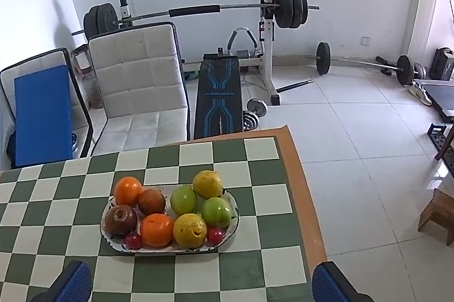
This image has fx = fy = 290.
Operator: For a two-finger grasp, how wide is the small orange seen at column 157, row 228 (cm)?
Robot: 5.9 cm
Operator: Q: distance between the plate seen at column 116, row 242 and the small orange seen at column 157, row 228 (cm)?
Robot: 9.6 cm
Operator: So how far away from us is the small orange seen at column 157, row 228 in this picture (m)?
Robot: 0.493 m
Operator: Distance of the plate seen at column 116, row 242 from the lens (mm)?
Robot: 522 mm
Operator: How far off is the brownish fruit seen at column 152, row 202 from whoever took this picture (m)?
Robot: 0.536 m
